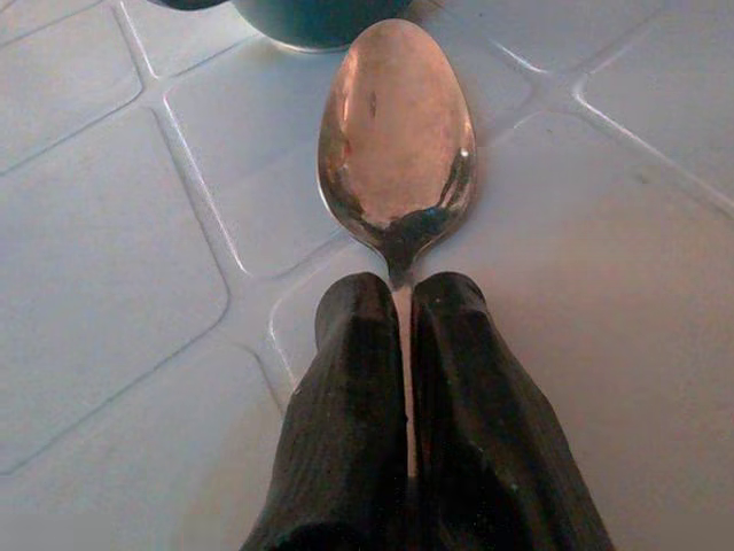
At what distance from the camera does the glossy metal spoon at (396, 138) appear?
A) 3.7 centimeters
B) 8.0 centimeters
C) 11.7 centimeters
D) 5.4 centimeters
C
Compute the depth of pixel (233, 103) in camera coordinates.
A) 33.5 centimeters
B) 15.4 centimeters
B
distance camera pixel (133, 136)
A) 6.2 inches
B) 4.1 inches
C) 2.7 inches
A
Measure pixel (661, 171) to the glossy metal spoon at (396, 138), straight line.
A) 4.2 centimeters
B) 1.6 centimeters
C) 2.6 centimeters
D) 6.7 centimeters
D
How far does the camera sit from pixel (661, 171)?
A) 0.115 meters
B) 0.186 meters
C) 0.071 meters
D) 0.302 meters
A
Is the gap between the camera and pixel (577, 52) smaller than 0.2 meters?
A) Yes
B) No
A
